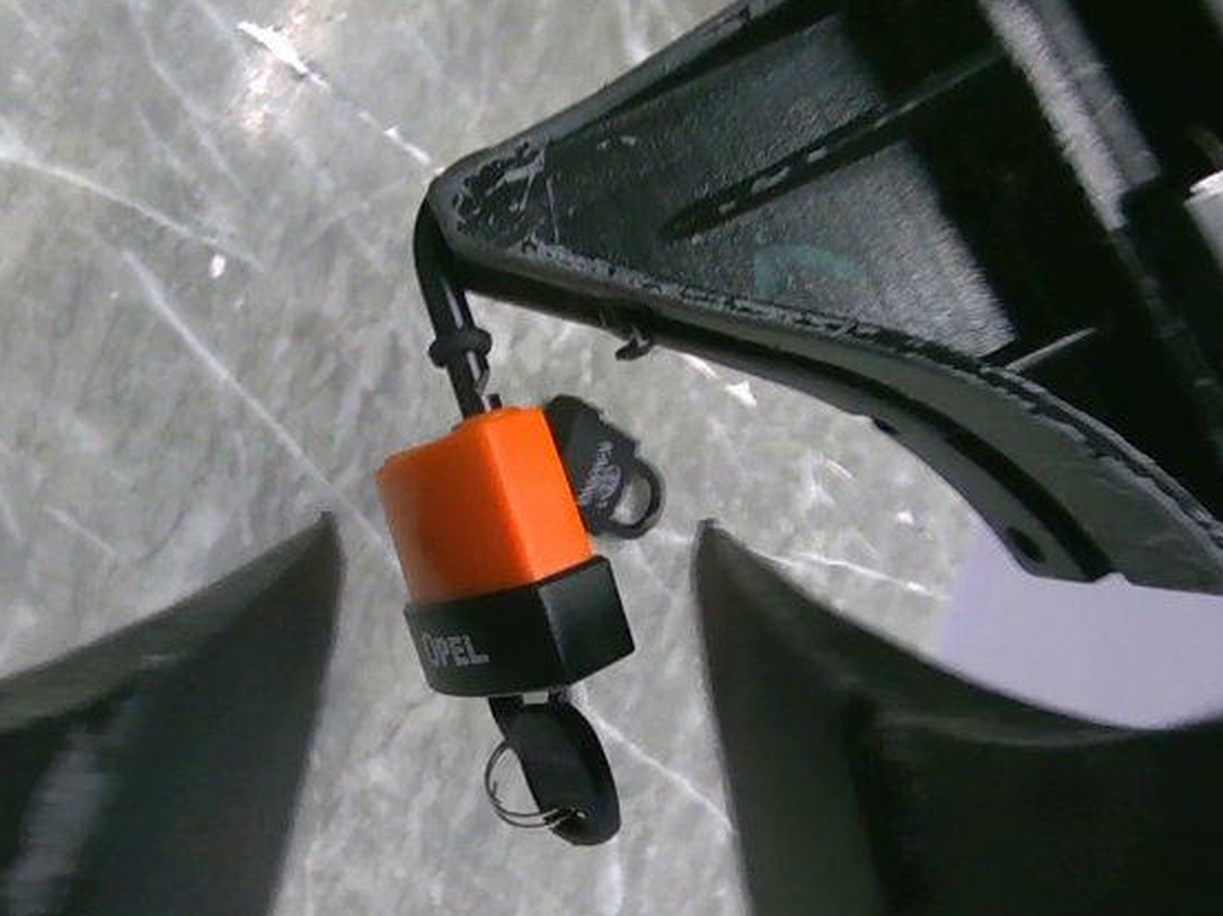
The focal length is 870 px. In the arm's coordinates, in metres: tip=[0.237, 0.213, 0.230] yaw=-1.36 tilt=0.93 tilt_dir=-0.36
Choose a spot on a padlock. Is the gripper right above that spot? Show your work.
Padlock: pixel (483, 538)
Going straight down, the gripper lands at: (511, 552)
Gap right in the image: about -0.012 m
Gap up in the image: about 0.006 m
Image right, in the arm's axes = (cos(yaw), sin(yaw)) = (cos(-1.36), sin(-1.36)) = (0.209, -0.978)
Image up, in the arm's axes = (-sin(yaw), cos(yaw)) = (0.978, 0.209)
Move = gap right * image right + gap up * image up = -0.012 * (0.209, -0.978) + 0.006 * (0.978, 0.209) = (0.003, 0.013) m
New position = tip + move = (0.237, 0.213) + (0.003, 0.013) = (0.240, 0.226) m
Distance to move = sqrt(0.003^2 + 0.013^2) = 0.013 m
Lined up (within 0.02 m)? 0.013 < 0.02, so yes
